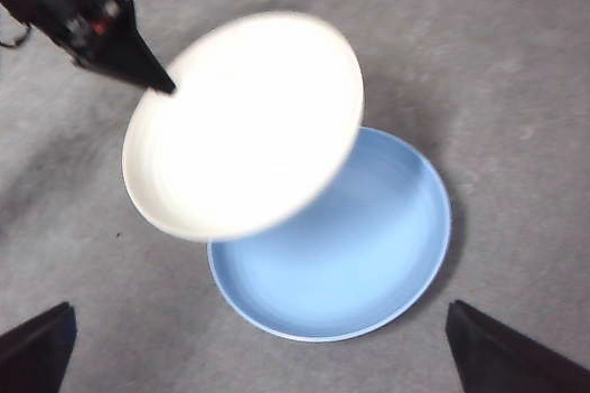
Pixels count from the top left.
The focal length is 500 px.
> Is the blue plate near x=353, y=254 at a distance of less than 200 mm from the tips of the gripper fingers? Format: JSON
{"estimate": false}
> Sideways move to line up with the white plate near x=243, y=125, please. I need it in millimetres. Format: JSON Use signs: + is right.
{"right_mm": -14}
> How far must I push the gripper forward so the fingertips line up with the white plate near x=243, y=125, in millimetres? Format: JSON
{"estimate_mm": 284}
